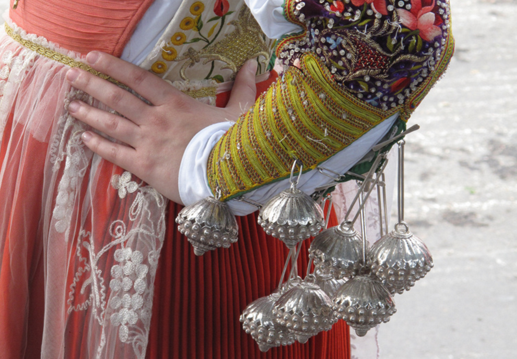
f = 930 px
estimated depth of the metal rod at <401, 181>: 926 mm.
lens-to-silver bell pendant at <399, 250> distance: 888 mm.
the spot at <420, 40> camera range: 858 mm.
measured depth of the spot at <252, 229>: 1057 mm.
range to the spot at <257, 160>: 923 mm.
